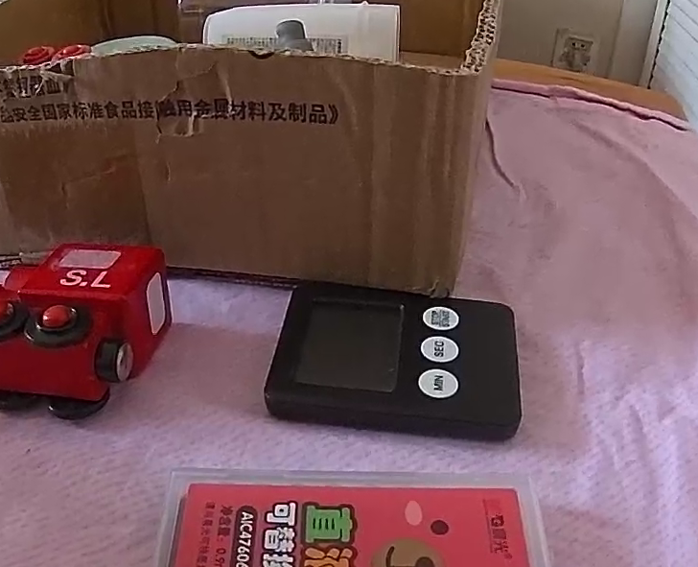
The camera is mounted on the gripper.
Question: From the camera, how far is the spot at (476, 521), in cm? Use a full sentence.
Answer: The depth of the spot at (476, 521) is 15.3 cm.

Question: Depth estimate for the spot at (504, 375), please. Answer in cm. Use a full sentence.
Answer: In this image, the depth of the spot at (504, 375) is roughly 19.4 cm.

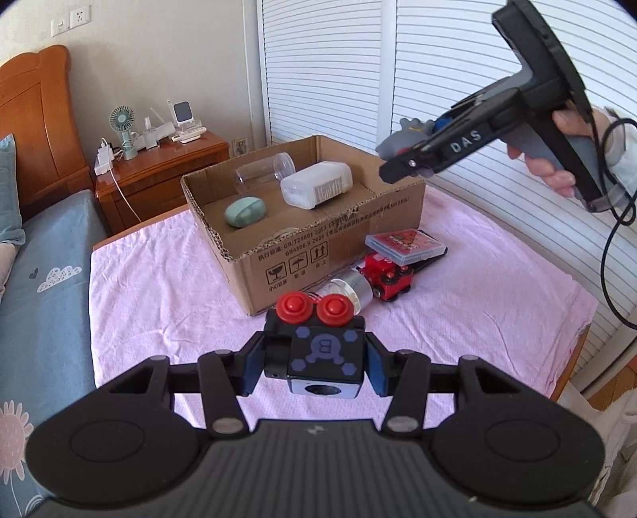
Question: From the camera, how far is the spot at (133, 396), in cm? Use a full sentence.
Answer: The depth of the spot at (133, 396) is 6.2 cm.

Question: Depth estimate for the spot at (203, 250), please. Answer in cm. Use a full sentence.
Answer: In this image, the depth of the spot at (203, 250) is roughly 37.5 cm.

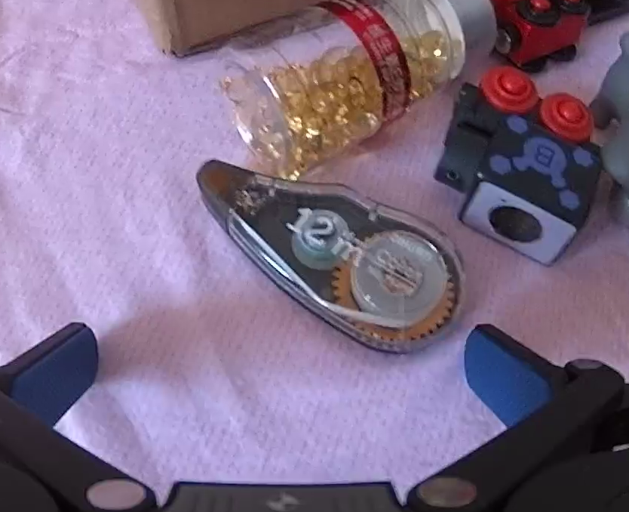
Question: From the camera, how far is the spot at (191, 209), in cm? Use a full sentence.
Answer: The depth of the spot at (191, 209) is 17.4 cm.

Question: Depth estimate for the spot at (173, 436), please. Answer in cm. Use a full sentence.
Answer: In this image, the depth of the spot at (173, 436) is roughly 14.2 cm.

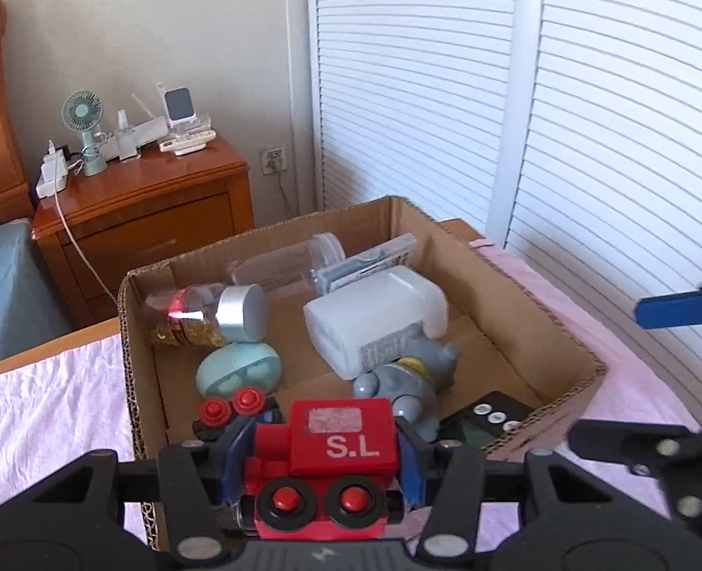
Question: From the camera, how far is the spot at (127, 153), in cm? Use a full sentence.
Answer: The depth of the spot at (127, 153) is 88.8 cm.

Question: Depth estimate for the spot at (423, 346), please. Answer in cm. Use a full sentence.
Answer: In this image, the depth of the spot at (423, 346) is roughly 25.3 cm.

